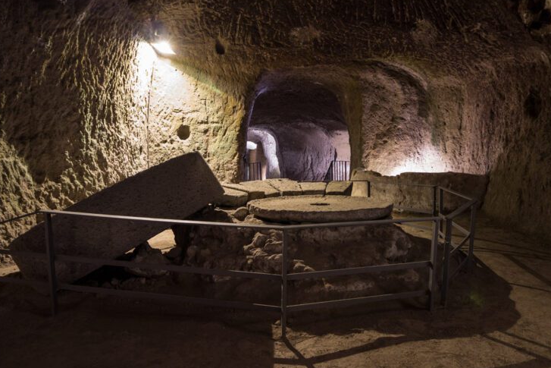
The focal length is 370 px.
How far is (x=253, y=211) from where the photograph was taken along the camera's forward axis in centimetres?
433

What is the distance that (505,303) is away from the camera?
318 centimetres

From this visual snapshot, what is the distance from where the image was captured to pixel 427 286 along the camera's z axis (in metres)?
3.35

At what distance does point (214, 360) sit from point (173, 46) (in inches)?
245

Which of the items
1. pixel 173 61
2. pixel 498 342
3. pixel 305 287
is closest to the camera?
pixel 498 342

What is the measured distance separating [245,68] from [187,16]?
174cm

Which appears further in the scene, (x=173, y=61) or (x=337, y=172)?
(x=337, y=172)

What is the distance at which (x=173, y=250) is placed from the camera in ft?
13.9

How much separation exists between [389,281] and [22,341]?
2937mm

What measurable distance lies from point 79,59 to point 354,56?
5.22 m

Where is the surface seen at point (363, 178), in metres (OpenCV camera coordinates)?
(2.18, -0.13, 8.91)

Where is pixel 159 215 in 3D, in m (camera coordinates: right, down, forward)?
(-1.13, 0.32, 3.82)

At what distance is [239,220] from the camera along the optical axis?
14.8ft

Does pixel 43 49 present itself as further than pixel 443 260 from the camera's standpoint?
Yes

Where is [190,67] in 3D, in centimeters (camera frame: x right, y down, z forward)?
(-170, -239, 780)

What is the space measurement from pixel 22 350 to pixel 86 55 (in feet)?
12.9

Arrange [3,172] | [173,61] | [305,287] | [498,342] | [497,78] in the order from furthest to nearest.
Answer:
1. [173,61]
2. [497,78]
3. [3,172]
4. [305,287]
5. [498,342]

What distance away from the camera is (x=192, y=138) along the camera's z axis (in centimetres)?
796

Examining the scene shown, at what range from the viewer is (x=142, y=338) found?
112 inches

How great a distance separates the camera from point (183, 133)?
7.92 m

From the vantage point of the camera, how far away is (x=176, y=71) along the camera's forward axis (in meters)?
7.73

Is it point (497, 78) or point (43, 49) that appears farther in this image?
point (497, 78)

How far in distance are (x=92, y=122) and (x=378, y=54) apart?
5533mm
